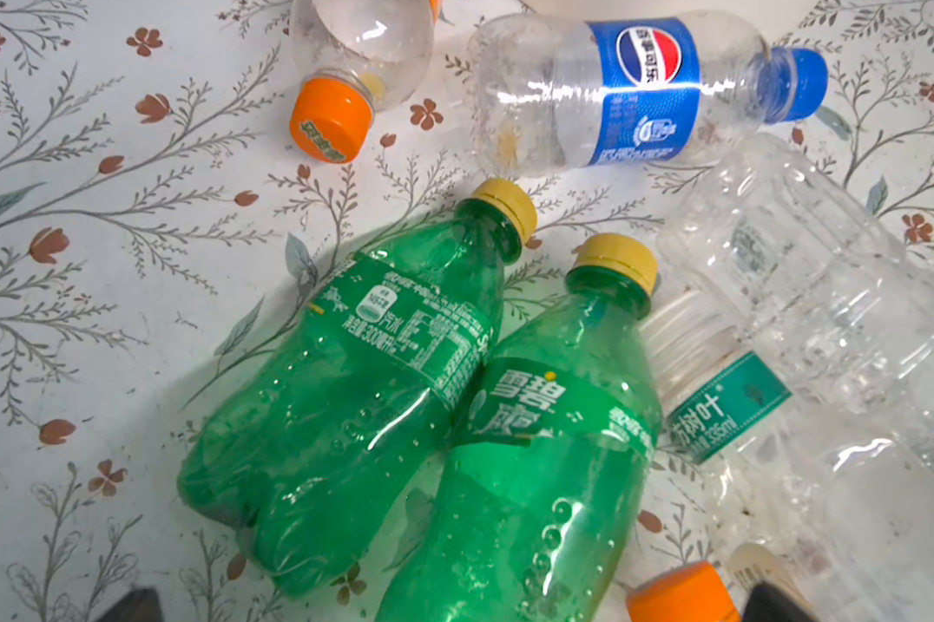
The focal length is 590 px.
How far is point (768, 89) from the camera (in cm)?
25.2
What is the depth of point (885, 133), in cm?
30.5
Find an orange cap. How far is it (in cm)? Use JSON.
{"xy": [682, 610], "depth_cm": 16.9}
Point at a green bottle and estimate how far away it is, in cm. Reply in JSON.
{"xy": [490, 603], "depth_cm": 15.5}
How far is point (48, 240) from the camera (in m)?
0.24
